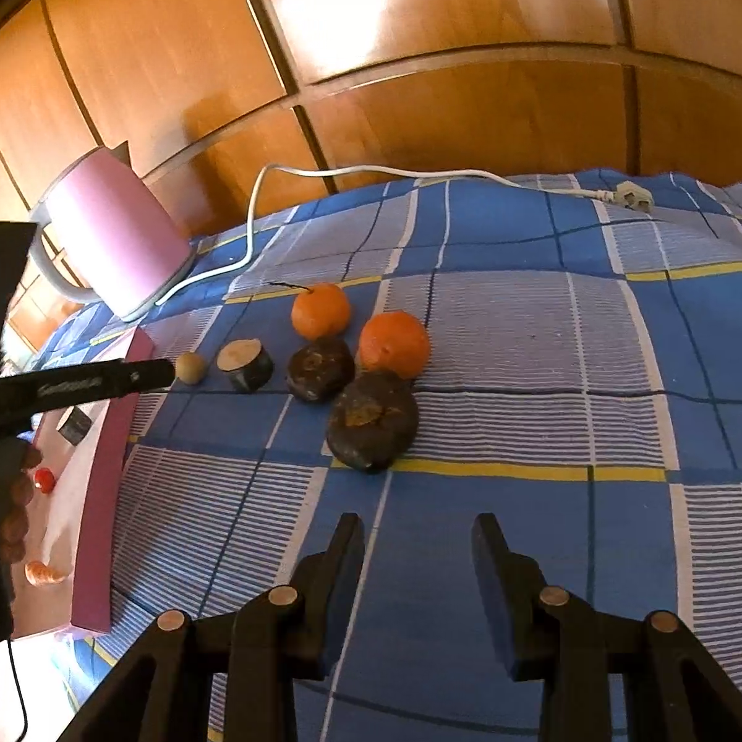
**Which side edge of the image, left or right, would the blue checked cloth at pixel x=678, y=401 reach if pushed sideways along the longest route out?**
Left

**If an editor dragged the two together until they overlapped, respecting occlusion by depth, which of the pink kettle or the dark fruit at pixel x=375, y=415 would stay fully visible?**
The dark fruit

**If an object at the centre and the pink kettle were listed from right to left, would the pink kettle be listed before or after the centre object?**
After

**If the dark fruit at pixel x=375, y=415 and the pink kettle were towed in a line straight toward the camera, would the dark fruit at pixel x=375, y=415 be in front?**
Yes

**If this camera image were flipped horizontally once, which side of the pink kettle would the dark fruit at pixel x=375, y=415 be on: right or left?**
Left

